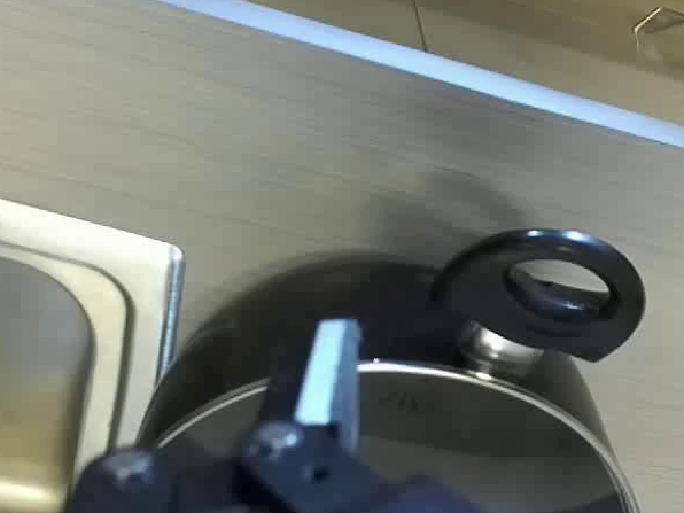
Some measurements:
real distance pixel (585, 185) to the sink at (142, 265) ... 23.1 cm
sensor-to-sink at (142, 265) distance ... 45.0 cm
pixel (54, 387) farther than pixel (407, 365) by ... 41.9 cm
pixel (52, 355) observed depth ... 74.5 cm
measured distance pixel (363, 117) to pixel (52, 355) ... 45.4 cm
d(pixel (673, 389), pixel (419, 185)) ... 20.0 cm
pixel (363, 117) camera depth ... 40.0 cm
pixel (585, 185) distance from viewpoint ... 41.2 cm
